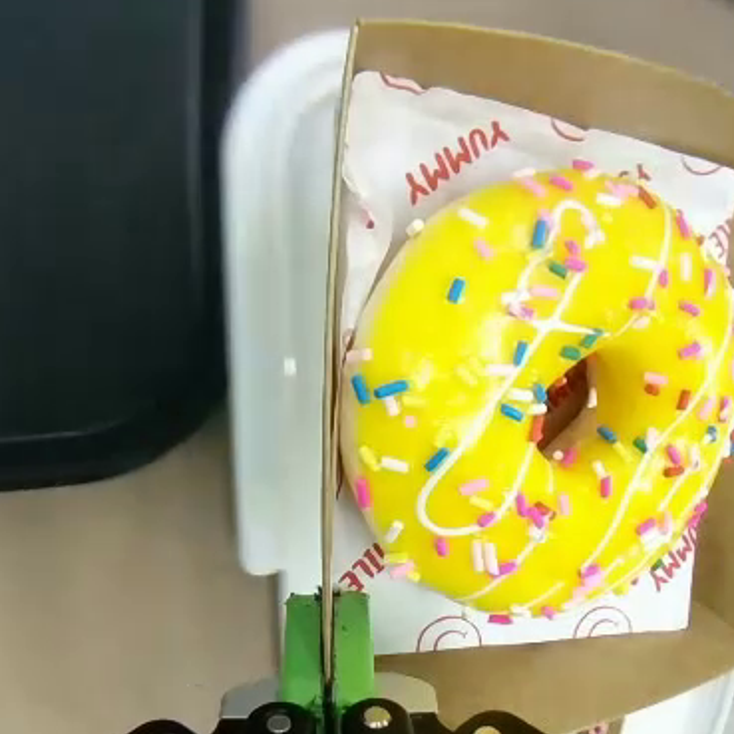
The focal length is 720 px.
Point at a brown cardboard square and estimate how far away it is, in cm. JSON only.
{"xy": [565, 687], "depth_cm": 15.5}
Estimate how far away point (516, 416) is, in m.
0.114
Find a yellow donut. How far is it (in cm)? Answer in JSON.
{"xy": [553, 269], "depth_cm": 10.9}
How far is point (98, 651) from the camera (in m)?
0.248
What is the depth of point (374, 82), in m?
0.121
